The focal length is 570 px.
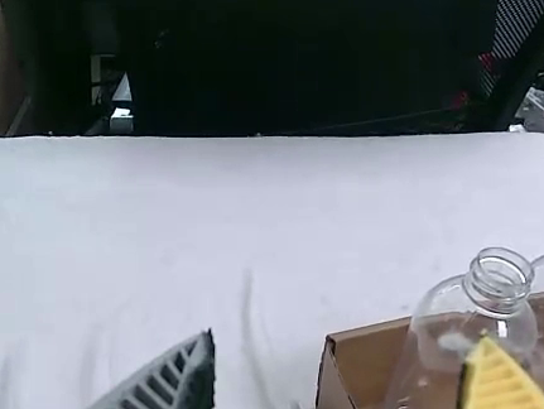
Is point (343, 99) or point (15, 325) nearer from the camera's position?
point (15, 325)

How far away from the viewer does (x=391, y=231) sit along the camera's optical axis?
34.2 cm

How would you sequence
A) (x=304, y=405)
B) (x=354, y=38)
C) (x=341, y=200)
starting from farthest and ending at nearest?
(x=354, y=38) > (x=341, y=200) > (x=304, y=405)

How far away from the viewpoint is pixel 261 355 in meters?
0.273

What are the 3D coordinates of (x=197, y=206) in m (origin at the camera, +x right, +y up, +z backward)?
(-0.047, -0.001, -0.355)

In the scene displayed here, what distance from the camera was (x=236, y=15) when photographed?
0.540 m

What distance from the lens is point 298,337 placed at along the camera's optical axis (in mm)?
282

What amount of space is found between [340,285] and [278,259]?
3.9 cm

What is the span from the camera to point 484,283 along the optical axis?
185 millimetres

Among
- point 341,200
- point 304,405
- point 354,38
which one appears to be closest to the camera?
point 304,405

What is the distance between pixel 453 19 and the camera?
53.2cm

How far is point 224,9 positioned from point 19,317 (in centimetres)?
35.5

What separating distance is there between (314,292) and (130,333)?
0.323 ft

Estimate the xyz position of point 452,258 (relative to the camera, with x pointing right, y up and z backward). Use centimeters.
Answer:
(10.3, -3.1, -32.7)

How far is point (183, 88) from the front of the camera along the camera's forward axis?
23.39 inches

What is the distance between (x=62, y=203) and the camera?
353 mm

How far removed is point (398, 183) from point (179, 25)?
0.286 metres

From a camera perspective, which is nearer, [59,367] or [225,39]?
[59,367]

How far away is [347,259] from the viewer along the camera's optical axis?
32.4 centimetres

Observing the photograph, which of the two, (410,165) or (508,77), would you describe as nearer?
(410,165)

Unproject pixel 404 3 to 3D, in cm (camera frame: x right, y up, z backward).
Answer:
(11.8, 17.9, -52.3)

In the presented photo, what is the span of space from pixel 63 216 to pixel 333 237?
16.4 cm

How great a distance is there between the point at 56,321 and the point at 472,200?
0.258 metres
